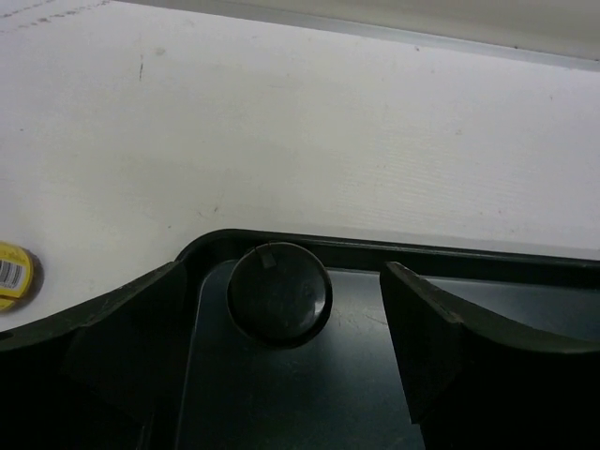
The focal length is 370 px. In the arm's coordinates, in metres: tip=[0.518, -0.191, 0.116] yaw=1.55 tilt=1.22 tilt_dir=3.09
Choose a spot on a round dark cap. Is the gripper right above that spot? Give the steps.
Round dark cap: pixel (279, 292)
Where the gripper would land: (281, 270)
Gap right in the picture: about -0.001 m
Gap up in the picture: about -0.010 m
Picture right, in the arm's axes = (cos(yaw), sin(yaw)) = (cos(1.55), sin(1.55)) = (0.021, 1.000)
Picture up, in the arm's axes = (-sin(yaw), cos(yaw)) = (-1.000, 0.021)
Move = gap right * picture right + gap up * picture up = -0.001 * (0.021, 1.000) + (-0.010) * (-1.000, 0.021) = (0.010, -0.001) m
New position = tip + move = (0.518, -0.191) + (0.010, -0.001) = (0.528, -0.192) m
Length of the move = sqrt(0.010^2 + (-0.001)^2) = 0.010 m
Lined up (within 0.02 m)? 0.010 < 0.02, so yes
